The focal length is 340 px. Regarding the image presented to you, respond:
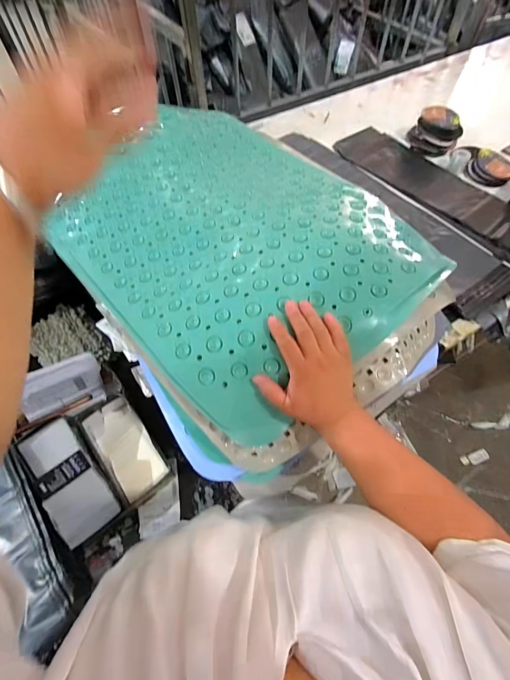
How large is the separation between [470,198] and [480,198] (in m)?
0.032

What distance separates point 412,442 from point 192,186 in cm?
136.6

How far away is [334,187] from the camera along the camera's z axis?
0.621 meters

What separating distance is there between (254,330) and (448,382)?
144.1cm

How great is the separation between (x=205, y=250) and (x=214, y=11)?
1673 millimetres

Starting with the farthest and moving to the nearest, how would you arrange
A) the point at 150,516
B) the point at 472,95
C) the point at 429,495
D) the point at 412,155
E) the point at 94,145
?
1. the point at 472,95
2. the point at 412,155
3. the point at 150,516
4. the point at 429,495
5. the point at 94,145

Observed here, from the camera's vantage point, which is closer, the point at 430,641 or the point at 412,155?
the point at 430,641

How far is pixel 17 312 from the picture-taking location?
0.249 meters

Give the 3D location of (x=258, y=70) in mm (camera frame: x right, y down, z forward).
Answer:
(19, -1312, 1637)

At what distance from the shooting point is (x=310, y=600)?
231mm

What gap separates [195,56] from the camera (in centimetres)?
116.8

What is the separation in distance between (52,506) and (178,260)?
47.0 cm

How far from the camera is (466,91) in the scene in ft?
5.394

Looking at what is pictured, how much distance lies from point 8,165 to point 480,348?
1.889m

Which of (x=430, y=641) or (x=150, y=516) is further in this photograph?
(x=150, y=516)

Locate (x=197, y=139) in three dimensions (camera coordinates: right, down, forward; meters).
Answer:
(-0.121, -0.422, 0.705)

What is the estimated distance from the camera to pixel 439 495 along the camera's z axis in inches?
14.84

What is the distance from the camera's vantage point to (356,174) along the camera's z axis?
1.196m

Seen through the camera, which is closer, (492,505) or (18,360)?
(18,360)

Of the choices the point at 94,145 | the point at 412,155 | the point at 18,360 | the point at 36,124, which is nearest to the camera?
the point at 36,124

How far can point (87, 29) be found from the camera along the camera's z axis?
1.429m

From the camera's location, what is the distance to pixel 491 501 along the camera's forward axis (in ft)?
4.426

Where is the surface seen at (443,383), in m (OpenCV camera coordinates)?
(0.871, 0.201, 1.552)
